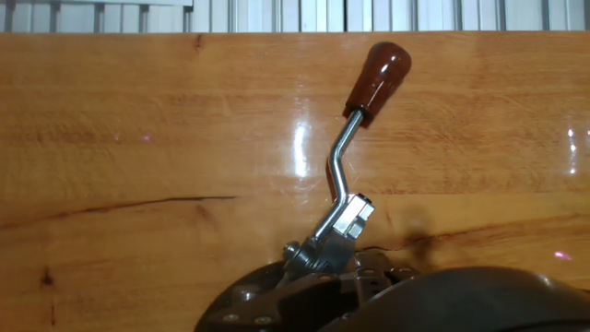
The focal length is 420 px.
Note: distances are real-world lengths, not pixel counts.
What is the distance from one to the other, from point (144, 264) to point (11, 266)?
0.422 ft

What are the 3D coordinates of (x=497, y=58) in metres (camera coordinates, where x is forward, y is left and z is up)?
(0.421, -0.197, 0.110)

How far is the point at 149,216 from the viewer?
16.07 inches

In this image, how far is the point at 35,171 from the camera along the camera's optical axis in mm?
410

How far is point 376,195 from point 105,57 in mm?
303

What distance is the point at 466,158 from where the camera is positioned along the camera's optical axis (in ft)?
1.358

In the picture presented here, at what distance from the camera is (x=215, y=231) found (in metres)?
0.408

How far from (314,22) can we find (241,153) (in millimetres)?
153

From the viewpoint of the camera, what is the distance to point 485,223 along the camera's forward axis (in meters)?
0.409

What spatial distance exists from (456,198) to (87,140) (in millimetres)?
368

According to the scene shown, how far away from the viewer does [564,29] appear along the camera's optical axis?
1.398 feet

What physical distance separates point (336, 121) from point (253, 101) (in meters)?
0.085

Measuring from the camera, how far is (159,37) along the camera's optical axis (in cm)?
42.0

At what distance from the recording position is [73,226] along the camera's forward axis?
40.7cm

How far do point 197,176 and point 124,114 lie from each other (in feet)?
0.312

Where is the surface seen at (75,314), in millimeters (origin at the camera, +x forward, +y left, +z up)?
(401, 216, -141)

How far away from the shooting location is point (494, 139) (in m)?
0.415

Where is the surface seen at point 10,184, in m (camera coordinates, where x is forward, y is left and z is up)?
(0.409, 0.284, -0.017)
